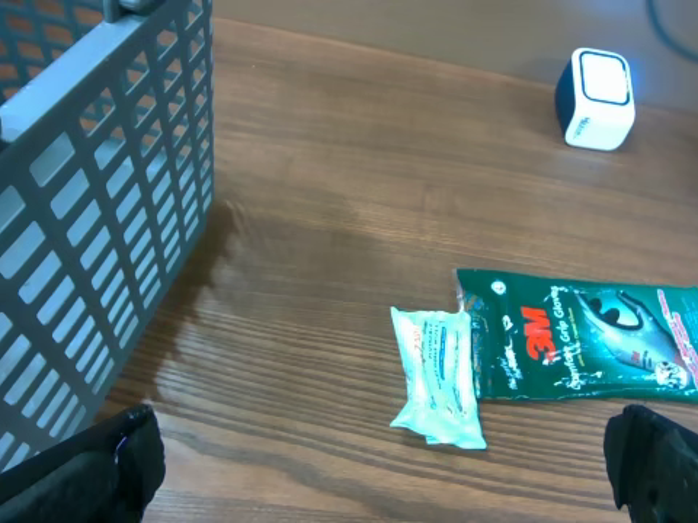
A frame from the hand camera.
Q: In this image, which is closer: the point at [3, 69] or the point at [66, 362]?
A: The point at [66, 362]
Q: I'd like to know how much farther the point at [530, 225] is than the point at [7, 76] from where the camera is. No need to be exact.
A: 106 mm
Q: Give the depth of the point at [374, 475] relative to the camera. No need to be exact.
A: 374 mm
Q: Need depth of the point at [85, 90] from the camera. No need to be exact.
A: 230 mm
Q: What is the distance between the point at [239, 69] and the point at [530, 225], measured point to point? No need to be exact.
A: 443 mm
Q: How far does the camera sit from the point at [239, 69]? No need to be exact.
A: 661 mm
